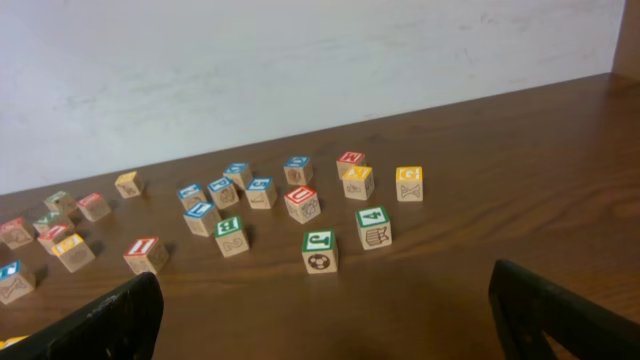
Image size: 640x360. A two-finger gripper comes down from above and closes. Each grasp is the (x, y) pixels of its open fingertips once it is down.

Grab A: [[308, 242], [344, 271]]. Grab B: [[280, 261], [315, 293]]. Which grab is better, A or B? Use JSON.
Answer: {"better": "A", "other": "slips"}

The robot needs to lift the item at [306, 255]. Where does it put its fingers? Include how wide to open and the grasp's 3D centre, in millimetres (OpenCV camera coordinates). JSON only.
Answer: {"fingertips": [[297, 259], [349, 255]], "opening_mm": 53, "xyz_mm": [7, 80, 328]}

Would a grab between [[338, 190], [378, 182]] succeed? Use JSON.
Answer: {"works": true}

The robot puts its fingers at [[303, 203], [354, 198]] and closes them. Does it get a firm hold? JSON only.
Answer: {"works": false, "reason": "finger_hits_object"}

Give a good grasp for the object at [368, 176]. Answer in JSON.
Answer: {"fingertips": [[334, 185], [385, 193]]}

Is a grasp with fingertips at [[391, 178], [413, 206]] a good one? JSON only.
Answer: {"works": true}

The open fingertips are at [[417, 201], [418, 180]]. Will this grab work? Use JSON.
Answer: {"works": true}

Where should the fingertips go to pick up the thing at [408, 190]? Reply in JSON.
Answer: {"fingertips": [[388, 190], [431, 190]]}

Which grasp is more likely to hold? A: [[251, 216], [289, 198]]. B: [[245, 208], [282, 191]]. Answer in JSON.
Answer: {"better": "B", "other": "slips"}

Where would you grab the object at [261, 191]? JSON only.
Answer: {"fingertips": [[239, 210], [287, 189]]}

